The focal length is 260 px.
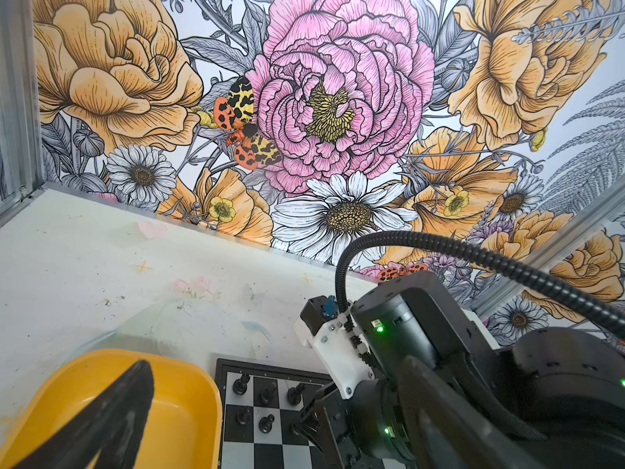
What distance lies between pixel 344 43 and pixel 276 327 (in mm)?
462

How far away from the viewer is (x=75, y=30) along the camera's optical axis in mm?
344

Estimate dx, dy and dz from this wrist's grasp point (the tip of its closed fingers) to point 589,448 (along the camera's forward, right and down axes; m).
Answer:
(0.053, 0.143, 0.047)

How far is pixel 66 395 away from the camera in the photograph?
0.229 metres

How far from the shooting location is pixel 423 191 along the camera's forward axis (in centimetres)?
63.3

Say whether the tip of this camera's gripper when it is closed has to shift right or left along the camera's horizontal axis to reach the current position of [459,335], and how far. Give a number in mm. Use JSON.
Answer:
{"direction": "right", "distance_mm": 108}

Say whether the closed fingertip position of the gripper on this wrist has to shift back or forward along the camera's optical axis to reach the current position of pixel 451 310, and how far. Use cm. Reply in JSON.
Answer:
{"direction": "forward", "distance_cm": 10.5}

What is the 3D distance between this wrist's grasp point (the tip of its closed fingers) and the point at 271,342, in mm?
363

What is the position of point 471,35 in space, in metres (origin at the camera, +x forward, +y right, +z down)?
(0.471, 0.262, -0.312)

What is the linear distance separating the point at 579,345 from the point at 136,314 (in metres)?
0.450

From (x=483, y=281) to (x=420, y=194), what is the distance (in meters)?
0.416

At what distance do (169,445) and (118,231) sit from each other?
33.5 centimetres

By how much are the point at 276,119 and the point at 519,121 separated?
0.489m

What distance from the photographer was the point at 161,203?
0.528m

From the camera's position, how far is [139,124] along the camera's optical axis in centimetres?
43.4

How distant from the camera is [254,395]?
0.338 metres

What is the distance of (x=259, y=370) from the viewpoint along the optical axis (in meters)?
0.367

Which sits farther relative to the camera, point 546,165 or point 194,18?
point 546,165

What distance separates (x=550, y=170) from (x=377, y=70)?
0.481m

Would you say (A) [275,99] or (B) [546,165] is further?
(B) [546,165]

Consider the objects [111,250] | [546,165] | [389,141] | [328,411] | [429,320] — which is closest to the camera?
[429,320]

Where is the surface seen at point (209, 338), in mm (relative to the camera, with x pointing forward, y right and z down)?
(383, -157, 146)

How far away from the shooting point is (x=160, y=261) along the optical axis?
1.425 ft

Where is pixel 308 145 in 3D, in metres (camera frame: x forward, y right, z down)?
(0.517, -0.012, -0.164)

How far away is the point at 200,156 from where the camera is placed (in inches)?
19.14

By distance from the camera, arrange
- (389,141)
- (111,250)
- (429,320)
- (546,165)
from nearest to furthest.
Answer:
(429,320)
(111,250)
(389,141)
(546,165)

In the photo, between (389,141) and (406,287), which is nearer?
(406,287)
